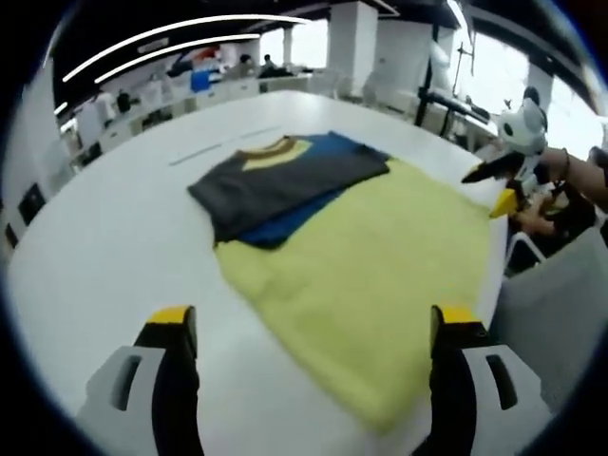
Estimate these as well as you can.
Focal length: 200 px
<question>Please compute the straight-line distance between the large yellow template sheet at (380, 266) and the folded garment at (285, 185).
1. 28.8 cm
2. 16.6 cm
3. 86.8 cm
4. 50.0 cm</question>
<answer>2</answer>
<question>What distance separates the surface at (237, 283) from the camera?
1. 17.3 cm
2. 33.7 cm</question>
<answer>1</answer>
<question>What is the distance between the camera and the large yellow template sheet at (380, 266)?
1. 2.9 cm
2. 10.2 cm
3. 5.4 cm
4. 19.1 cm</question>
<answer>4</answer>
